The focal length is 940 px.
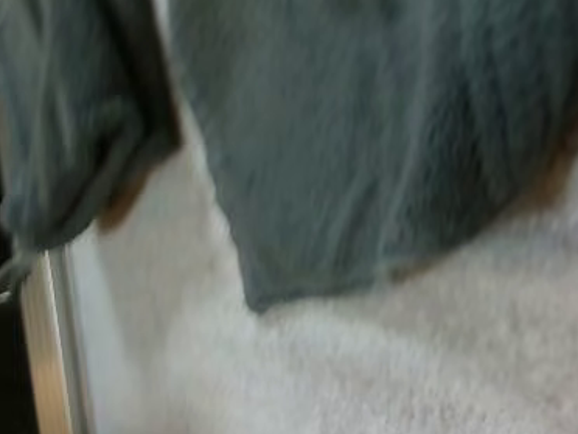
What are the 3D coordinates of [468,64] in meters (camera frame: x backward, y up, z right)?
(-0.245, 0.039, 0.046)

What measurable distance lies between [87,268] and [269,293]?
0.244 metres

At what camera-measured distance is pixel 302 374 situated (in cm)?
38.3

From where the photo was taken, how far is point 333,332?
0.357 meters

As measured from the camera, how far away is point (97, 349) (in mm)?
618

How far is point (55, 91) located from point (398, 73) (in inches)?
8.39

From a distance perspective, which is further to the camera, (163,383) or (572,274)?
(163,383)

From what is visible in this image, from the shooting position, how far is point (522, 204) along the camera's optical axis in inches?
10.13

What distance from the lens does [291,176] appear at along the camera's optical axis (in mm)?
364

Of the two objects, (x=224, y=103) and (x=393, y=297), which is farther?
(x=224, y=103)

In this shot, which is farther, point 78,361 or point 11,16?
point 78,361

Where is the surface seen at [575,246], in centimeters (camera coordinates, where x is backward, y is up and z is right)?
(-24.4, -0.8, 7.4)

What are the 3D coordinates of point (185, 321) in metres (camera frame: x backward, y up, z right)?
(-0.482, -0.053, -0.053)

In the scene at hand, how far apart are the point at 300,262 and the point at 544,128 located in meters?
0.151

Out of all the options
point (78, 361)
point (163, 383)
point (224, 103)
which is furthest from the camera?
point (78, 361)

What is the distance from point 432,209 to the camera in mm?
260

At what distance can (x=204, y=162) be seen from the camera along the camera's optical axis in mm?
431

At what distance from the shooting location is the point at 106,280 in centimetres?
57.9

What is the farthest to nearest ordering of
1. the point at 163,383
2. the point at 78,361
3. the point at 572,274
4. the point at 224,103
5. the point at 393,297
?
the point at 78,361 > the point at 163,383 > the point at 224,103 > the point at 393,297 > the point at 572,274

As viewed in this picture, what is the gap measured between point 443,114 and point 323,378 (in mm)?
150

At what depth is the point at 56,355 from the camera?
0.673 metres

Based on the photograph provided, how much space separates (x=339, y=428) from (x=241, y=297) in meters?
0.085

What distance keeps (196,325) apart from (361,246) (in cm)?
16.5
